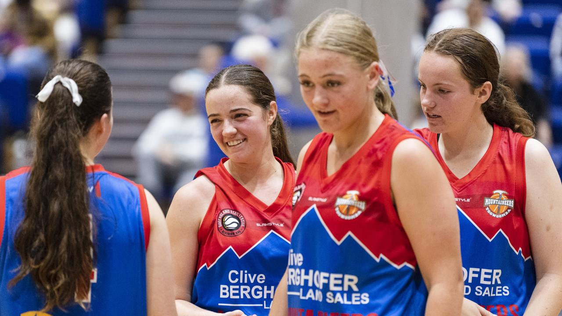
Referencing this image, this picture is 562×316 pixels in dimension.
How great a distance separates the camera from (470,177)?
16.2ft

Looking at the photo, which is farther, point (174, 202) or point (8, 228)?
point (174, 202)

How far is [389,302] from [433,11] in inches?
596

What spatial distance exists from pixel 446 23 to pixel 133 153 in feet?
13.4

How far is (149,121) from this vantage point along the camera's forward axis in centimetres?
1767

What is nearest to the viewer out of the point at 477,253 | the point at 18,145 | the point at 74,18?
the point at 477,253

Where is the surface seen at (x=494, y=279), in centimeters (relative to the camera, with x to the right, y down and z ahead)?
(74, 42, 482)

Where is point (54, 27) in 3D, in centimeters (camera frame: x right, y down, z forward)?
(-293, -169, 1811)

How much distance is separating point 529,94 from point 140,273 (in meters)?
9.08

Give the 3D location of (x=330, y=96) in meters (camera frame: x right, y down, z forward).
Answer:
(0.14, -0.17, 3.88)

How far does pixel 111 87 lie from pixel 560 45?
1219 centimetres

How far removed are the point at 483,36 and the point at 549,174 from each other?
56 centimetres

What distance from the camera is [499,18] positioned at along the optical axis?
17.2 meters

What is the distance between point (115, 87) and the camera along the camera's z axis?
18406mm

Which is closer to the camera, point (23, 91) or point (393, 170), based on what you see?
point (393, 170)

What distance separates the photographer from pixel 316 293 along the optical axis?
406 cm

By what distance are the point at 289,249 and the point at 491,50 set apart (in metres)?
1.01

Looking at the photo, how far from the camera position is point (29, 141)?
170 inches

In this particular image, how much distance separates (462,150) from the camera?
507 centimetres

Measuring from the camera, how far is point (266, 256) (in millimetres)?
5066

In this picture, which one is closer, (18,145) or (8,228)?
(8,228)

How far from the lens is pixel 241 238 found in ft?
16.6

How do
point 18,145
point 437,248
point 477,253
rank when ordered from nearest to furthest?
point 437,248 < point 477,253 < point 18,145
